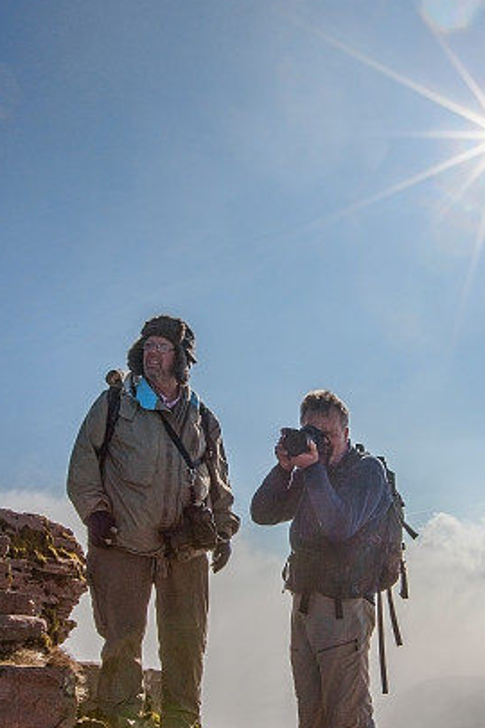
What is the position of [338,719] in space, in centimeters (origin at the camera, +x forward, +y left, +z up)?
(352, -54, -203)

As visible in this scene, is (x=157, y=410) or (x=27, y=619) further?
(x=157, y=410)

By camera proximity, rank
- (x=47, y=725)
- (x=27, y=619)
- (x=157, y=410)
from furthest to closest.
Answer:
(x=157, y=410) → (x=27, y=619) → (x=47, y=725)

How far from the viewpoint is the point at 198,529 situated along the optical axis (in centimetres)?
430

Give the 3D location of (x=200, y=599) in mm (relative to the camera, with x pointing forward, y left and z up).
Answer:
(4543, 289, -1656)

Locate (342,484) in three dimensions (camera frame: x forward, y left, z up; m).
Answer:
(4.03, -0.62, -0.76)

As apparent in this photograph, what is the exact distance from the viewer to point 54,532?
561 cm

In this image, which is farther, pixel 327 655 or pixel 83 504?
pixel 83 504

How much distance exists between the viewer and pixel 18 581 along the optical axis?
15.9 feet

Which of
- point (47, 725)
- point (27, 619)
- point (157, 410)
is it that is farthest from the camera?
point (157, 410)

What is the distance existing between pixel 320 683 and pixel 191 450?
173cm

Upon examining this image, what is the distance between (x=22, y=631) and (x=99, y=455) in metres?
1.15

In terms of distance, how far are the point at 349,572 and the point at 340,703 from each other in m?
0.74

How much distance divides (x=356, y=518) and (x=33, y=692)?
191 cm

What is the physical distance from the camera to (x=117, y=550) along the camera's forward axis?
4297mm

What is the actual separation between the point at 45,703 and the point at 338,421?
2.27 meters

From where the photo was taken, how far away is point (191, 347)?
16.1 ft

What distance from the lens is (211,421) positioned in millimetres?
4894

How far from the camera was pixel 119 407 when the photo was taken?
4.49 metres

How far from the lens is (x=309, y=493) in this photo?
3887 mm

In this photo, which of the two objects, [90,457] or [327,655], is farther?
[90,457]

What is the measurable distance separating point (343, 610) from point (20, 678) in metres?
1.70

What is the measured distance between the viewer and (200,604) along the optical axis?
14.9 feet
